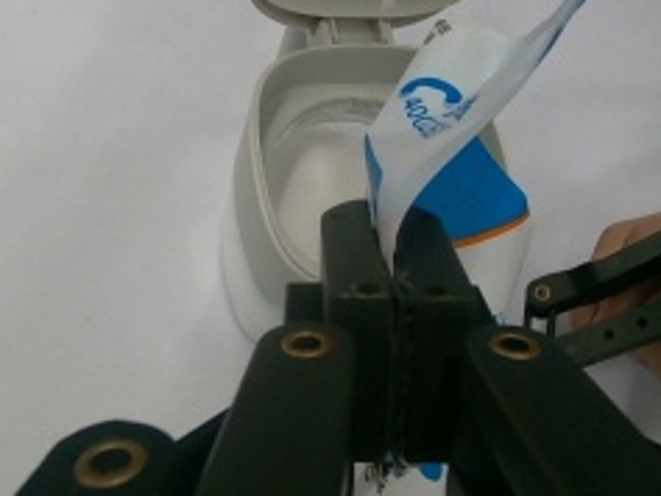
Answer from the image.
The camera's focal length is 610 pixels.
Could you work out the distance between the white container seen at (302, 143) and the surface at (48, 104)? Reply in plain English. About 12.8 centimeters apart.
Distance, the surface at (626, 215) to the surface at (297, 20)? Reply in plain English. Around 21.9 centimeters, point to point.
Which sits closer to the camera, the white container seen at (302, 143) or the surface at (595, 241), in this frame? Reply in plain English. The white container seen at (302, 143) is nearer.
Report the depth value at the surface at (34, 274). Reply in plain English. About 23.8 centimeters from the camera.
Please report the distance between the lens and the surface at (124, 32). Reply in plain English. 28.1 centimeters.
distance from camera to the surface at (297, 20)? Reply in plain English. 18.2 centimeters, roughly.
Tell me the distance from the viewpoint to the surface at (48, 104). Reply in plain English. 26.2 centimeters, roughly.
